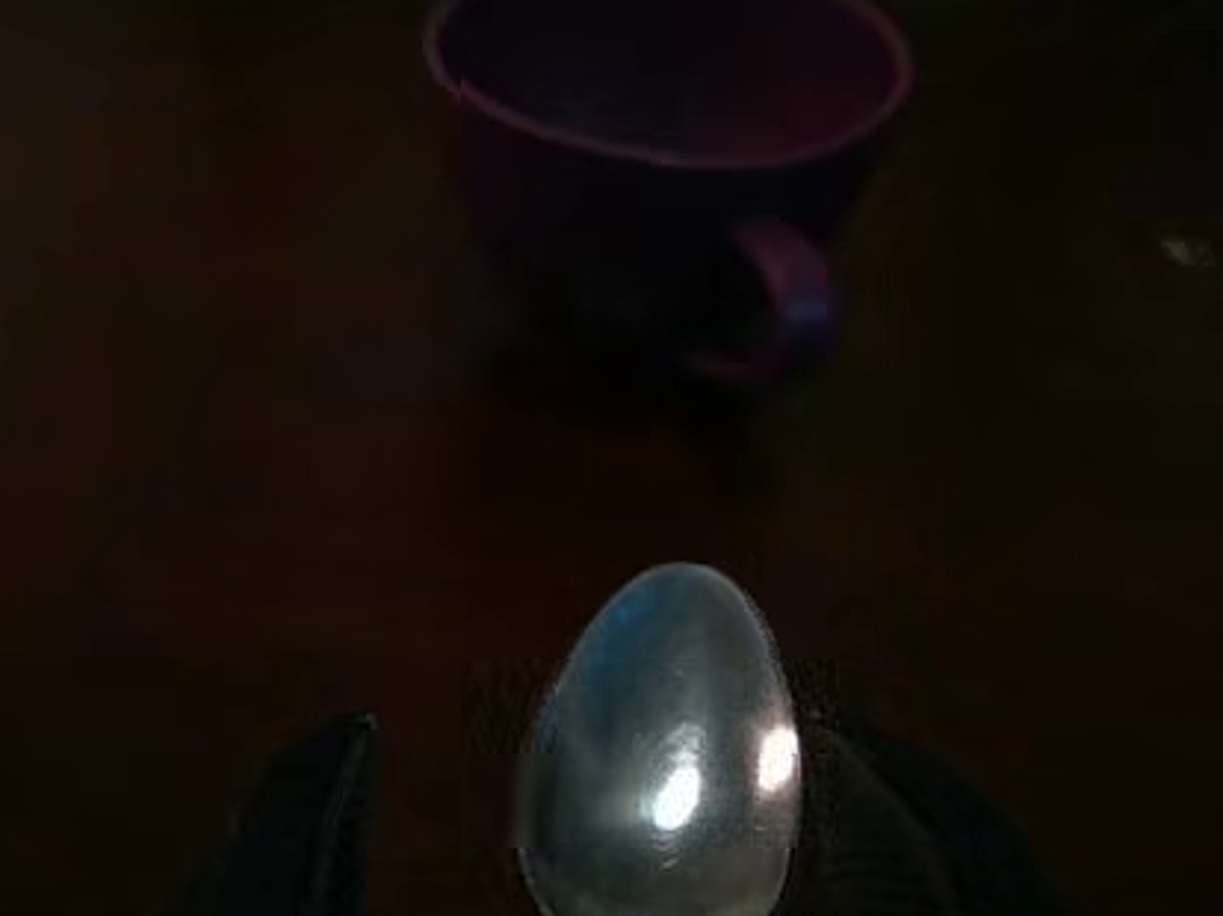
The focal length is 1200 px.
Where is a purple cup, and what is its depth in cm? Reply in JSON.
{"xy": [669, 116], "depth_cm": 27.1}
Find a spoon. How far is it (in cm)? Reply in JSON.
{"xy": [660, 766], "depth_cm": 15.1}
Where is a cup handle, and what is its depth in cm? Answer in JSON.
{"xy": [793, 270], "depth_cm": 21.5}
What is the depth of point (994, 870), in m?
0.080
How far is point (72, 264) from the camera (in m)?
0.302
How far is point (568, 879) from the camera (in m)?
0.156
